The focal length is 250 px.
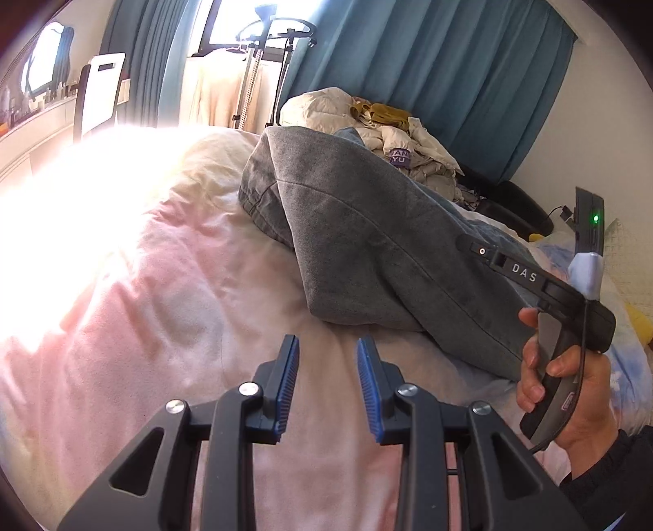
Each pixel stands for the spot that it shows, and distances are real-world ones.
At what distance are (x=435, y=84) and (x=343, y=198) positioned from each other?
59.69 inches

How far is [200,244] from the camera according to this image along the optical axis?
0.259 metres

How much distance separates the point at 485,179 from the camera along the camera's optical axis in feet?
4.794

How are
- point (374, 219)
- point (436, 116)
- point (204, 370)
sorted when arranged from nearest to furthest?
point (204, 370)
point (374, 219)
point (436, 116)

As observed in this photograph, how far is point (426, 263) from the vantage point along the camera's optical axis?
0.227 meters

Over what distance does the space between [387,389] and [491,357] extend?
247 millimetres

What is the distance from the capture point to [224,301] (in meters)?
0.231

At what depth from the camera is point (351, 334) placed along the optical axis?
253 millimetres

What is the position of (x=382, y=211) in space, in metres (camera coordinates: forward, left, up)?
(0.222, -0.052, 0.062)

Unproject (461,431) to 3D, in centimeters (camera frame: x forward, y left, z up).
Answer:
(6.3, -4.5, -5.1)

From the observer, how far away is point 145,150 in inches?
12.63

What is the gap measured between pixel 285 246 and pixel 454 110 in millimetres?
1565

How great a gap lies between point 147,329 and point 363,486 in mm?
218

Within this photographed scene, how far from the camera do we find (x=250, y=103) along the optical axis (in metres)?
1.039

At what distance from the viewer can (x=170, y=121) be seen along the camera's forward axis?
1090mm

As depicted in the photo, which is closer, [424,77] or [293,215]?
[293,215]

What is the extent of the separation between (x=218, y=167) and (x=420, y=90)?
1387mm

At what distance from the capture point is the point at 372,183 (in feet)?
0.712

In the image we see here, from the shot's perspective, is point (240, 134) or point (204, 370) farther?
point (240, 134)

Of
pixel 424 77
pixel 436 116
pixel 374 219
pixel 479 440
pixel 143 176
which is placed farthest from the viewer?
pixel 436 116

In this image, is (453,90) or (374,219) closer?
(374,219)

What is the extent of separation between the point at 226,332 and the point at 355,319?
0.399ft

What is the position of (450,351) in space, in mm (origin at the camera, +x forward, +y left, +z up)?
(260, -147, -85)
